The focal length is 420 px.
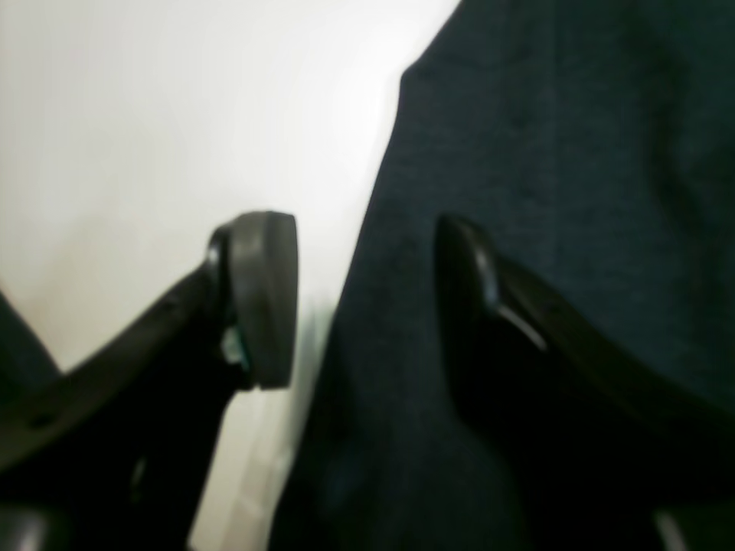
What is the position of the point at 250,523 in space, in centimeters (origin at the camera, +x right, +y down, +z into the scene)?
(-3.6, 7.6, 12.7)

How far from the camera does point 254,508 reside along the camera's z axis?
12.8cm

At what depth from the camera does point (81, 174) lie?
184 millimetres

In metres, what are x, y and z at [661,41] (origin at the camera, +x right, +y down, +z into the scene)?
(0.090, -0.072, 0.128)

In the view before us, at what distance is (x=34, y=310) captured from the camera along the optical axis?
17.4 centimetres

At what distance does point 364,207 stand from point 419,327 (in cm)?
4.4

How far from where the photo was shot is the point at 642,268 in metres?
0.12

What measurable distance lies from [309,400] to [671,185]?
4.85 inches

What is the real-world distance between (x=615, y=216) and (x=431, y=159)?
5.8 cm

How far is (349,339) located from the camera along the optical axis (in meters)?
0.13

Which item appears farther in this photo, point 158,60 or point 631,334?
point 158,60

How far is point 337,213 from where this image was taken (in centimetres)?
14.2

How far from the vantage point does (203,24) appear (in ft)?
0.60

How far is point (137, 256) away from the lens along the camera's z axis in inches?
6.47

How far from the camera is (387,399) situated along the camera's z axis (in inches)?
4.92

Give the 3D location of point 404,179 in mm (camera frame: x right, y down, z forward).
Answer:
(12, -32, 139)

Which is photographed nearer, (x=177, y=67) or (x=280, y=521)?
(x=280, y=521)

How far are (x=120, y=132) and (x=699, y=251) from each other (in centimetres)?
21.7

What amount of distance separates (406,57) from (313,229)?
0.07 m

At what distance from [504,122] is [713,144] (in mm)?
57

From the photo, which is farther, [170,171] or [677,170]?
[170,171]
